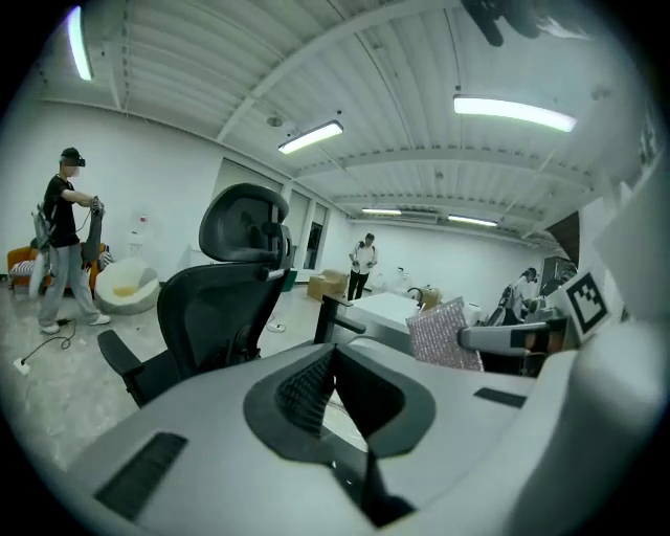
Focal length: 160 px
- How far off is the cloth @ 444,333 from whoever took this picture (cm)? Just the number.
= 16.3
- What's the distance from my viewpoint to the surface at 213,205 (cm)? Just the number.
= 25.9
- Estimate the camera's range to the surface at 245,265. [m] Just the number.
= 0.306
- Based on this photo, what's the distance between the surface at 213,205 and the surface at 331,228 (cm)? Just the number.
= 477.3
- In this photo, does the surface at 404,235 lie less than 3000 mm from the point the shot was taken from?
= no
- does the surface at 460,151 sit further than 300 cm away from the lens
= no
